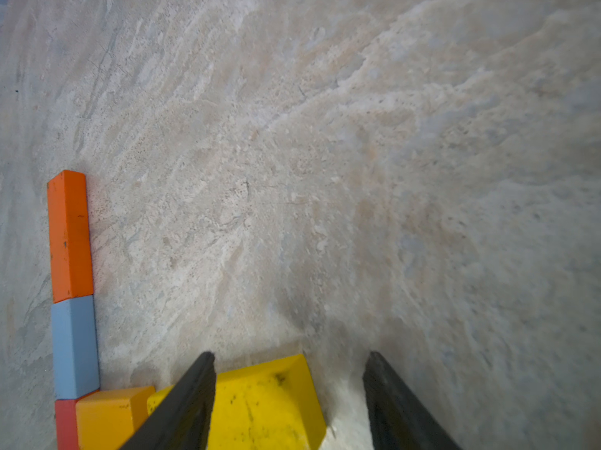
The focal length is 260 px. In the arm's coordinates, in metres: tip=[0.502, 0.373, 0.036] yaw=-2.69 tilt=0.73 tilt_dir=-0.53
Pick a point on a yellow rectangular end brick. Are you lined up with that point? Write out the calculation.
Yellow rectangular end brick: at (266, 399)
Where the gripper would land if it went straight down: (310, 353)
Gap right in the image ≈ -0.013 m
Gap up in the image ≈ -0.015 m
Image right, in the arm's axes = (cos(yaw), sin(yaw)) = (cos(-2.69), sin(-2.69)) = (-0.900, -0.436)
Image up, in the arm's axes = (-sin(yaw), cos(yaw)) = (0.436, -0.900)
Move = gap right × image right + gap up × image up = -0.013 × (-0.900, -0.436) + (-0.015) × (0.436, -0.900) = (0.005, 0.019) m
Target = tip + move = (0.502, 0.373) + (0.005, 0.019) = (0.507, 0.392) m
Distance to move = √(0.005² + 0.019²) = 0.01965 m
Lined up (within 0.02 m)? 0.01965 < 0.02, so yes
